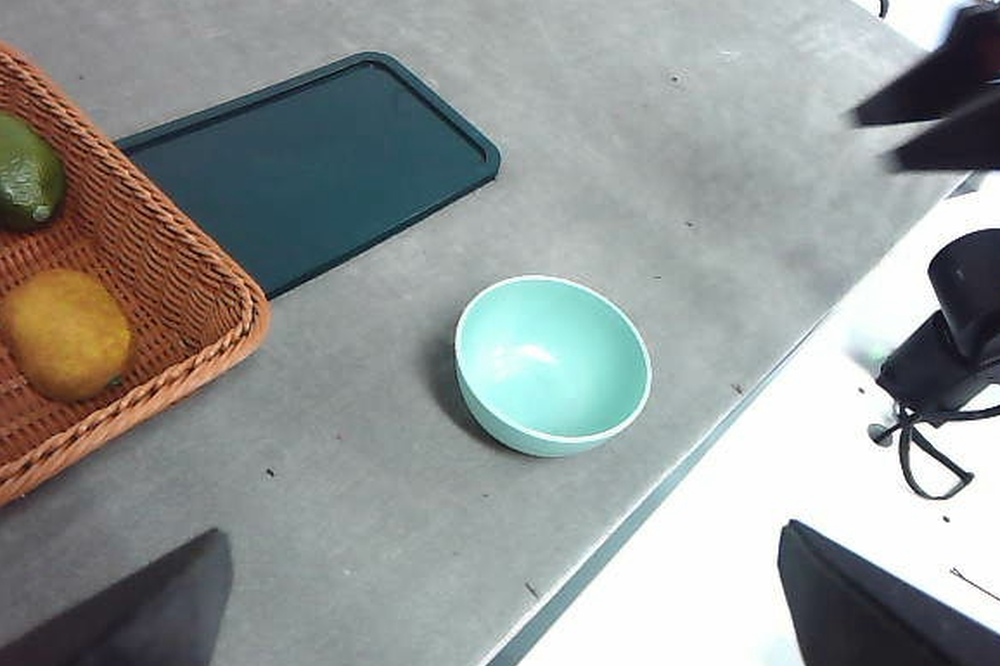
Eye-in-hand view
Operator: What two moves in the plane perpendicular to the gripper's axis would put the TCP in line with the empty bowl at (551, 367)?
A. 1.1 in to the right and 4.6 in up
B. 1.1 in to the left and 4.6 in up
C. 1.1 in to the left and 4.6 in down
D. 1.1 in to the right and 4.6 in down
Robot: D. 1.1 in to the right and 4.6 in down
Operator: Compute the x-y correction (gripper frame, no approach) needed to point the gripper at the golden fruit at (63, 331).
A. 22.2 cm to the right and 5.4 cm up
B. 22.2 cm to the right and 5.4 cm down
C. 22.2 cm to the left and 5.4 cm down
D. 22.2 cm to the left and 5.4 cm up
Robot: C. 22.2 cm to the left and 5.4 cm down
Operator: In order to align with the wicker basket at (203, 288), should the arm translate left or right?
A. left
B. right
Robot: A. left
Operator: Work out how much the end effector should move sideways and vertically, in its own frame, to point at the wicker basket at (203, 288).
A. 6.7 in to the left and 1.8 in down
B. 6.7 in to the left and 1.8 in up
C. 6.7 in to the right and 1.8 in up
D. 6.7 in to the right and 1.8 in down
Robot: A. 6.7 in to the left and 1.8 in down
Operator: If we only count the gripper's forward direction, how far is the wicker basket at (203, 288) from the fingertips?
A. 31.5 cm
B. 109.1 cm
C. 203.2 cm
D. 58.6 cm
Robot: A. 31.5 cm
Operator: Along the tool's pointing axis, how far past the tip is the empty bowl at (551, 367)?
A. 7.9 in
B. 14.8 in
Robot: B. 14.8 in
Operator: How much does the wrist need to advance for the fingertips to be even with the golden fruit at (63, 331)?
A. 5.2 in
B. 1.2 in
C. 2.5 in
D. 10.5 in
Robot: D. 10.5 in
